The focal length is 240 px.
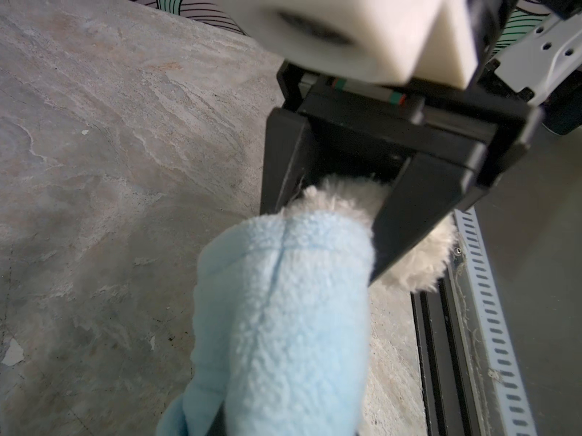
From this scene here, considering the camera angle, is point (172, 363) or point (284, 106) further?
point (172, 363)

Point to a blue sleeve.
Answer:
[285, 302]

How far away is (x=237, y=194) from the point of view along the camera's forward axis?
1.065 ft

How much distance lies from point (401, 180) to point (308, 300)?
0.06m

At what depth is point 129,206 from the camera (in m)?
0.28

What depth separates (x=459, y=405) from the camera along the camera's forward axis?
271 millimetres

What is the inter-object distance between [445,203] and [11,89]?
514mm

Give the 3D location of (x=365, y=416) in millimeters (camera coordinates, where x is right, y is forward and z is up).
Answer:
(74, 245, -186)

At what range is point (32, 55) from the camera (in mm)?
351

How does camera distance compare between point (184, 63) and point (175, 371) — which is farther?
point (184, 63)

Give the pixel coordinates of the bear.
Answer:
[346,196]

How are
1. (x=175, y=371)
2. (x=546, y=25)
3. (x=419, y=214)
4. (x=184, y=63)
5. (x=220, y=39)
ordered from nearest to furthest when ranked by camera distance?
(x=419, y=214) → (x=175, y=371) → (x=546, y=25) → (x=184, y=63) → (x=220, y=39)

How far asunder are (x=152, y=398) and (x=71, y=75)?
42.9cm

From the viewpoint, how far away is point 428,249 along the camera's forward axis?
0.11 meters

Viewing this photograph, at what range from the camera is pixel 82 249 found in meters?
0.25

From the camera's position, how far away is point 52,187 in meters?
0.27

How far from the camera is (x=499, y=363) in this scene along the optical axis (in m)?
0.30

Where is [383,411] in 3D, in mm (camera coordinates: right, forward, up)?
(95, 251, -185)

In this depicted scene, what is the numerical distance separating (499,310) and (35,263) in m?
0.55
